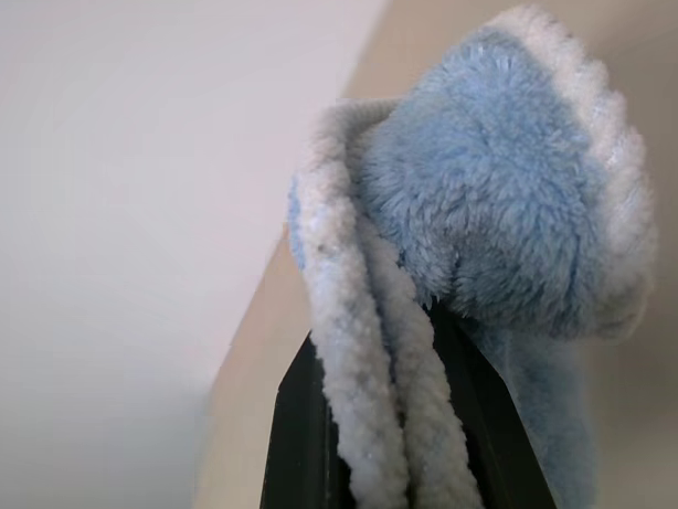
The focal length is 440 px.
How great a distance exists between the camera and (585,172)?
69 millimetres

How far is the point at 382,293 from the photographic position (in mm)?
65

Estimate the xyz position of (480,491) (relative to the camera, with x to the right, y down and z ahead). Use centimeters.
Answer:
(1.8, 3.0, 5.6)

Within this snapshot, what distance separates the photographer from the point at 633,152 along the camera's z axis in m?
0.07

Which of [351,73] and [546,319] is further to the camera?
[351,73]

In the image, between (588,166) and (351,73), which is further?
(351,73)

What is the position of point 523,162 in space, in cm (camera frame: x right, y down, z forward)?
(2.9, -1.5, 7.0)

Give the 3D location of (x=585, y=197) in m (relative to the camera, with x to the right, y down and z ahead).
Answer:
(0.038, -0.009, 0.068)

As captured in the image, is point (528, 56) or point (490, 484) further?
point (528, 56)

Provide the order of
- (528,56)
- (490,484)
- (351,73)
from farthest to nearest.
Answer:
1. (351,73)
2. (528,56)
3. (490,484)

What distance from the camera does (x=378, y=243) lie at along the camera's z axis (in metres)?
0.07

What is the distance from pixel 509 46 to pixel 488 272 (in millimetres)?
42

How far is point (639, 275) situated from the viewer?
67mm

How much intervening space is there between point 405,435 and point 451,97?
0.06m

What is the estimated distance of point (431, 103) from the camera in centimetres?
8.1

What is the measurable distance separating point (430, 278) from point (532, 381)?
4.8 cm

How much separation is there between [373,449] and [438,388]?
1.3 cm

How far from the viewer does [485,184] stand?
6.9 cm

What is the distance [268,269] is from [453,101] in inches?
24.03

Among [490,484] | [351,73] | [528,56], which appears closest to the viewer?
[490,484]

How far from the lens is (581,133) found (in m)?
0.07

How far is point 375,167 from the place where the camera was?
7.5 centimetres

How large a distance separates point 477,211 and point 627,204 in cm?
2.2
